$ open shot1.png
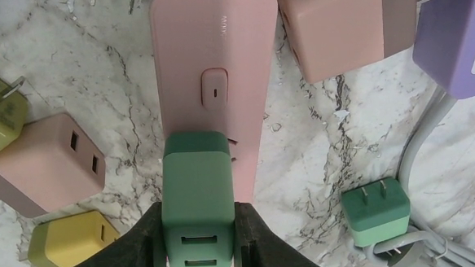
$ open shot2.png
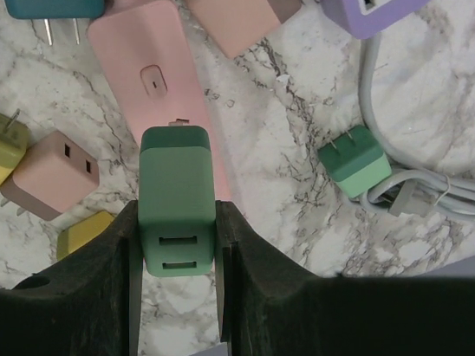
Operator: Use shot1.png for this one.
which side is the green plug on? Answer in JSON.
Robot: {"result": "right"}
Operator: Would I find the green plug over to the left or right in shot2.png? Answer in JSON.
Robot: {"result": "right"}
